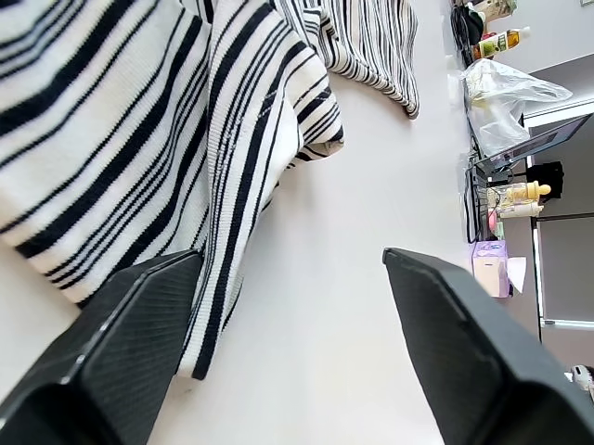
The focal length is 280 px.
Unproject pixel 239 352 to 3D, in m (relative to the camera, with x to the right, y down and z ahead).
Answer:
(-0.022, 0.046, 0.115)

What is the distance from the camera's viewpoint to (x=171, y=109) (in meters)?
0.093

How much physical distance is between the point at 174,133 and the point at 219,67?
0.091 ft

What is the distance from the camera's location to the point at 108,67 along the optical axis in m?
0.077

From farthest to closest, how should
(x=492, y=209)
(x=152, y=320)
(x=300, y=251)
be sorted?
(x=492, y=209) > (x=300, y=251) > (x=152, y=320)

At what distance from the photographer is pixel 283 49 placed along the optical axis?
106mm

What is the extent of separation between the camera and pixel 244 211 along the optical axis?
10.1 cm

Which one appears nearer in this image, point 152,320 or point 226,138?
point 152,320

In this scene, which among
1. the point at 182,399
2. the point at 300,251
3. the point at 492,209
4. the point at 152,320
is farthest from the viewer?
the point at 492,209

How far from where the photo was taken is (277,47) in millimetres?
105

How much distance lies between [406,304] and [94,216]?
92mm

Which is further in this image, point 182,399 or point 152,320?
point 182,399

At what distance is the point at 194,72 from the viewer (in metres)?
0.099

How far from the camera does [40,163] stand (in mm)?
66

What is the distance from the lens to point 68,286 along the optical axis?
0.074 m

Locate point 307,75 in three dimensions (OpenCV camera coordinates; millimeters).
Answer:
(5, -65, 112)

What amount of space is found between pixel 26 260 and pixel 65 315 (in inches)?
0.68

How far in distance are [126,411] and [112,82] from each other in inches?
3.30

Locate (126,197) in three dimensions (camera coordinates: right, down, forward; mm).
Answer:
(-49, -12, 82)

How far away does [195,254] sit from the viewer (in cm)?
9.3

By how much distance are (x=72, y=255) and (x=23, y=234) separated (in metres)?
0.011

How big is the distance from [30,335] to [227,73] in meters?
0.097

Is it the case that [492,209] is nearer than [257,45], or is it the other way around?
[257,45]
